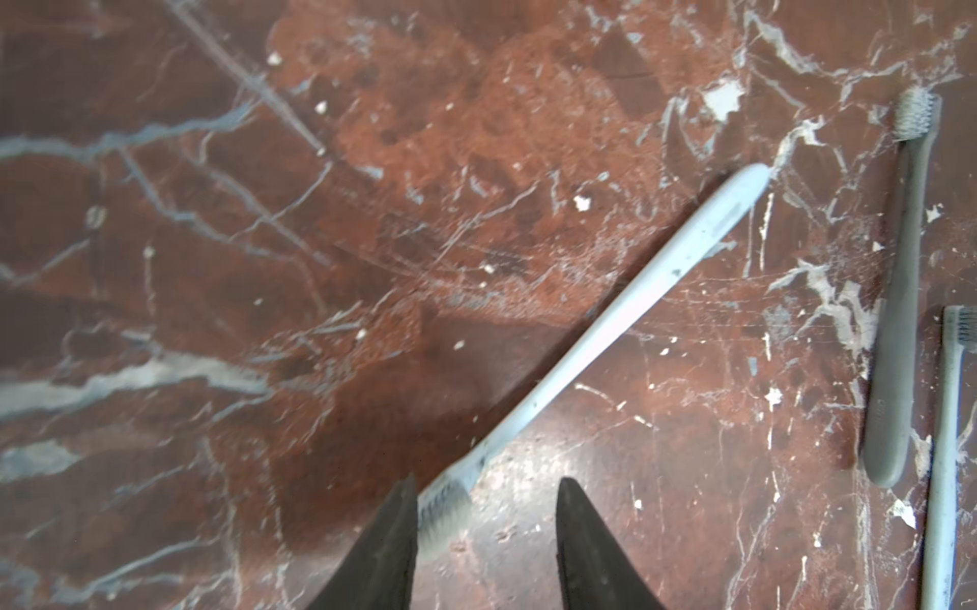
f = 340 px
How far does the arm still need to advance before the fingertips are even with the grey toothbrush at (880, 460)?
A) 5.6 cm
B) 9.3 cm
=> A)
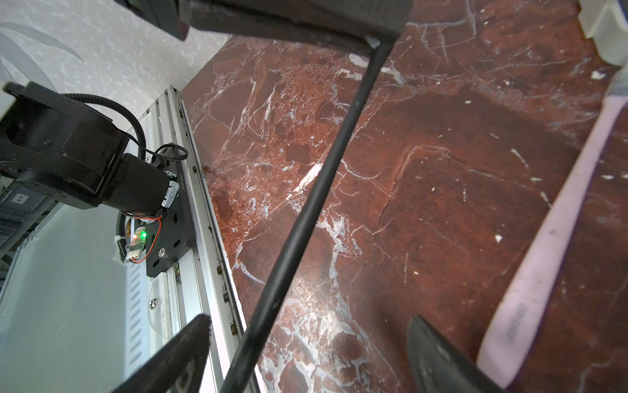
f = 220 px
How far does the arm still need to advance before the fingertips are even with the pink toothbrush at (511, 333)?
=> 0.6 cm.
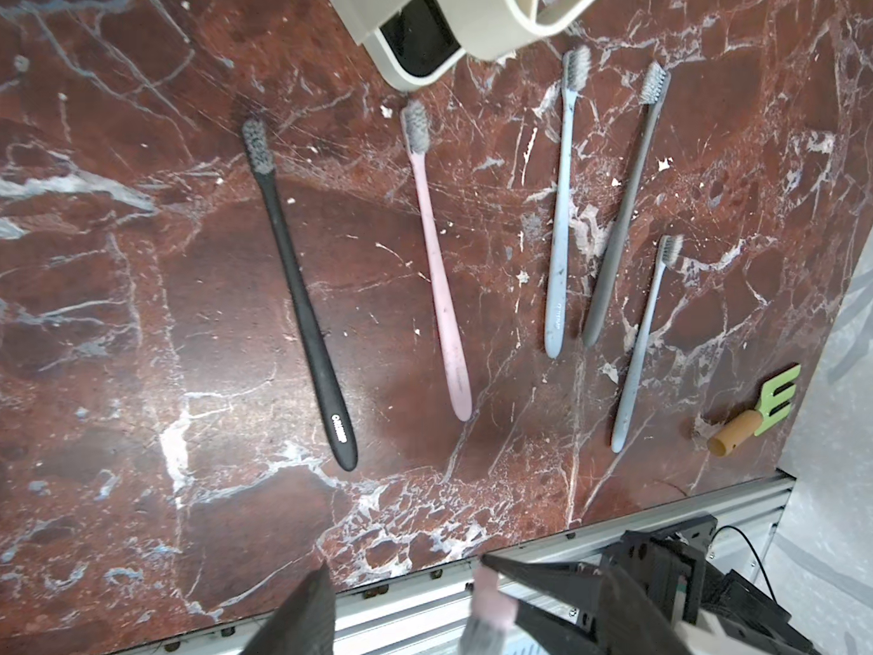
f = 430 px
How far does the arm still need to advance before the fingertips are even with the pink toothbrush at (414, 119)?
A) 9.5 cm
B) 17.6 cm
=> B)
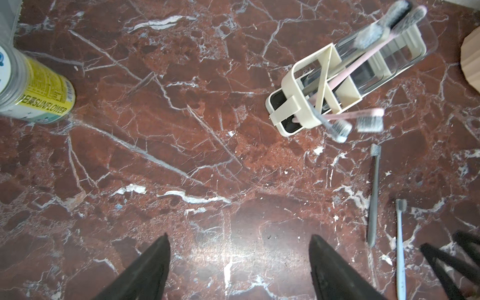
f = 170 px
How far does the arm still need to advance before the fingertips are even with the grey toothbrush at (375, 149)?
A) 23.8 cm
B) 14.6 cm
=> A)
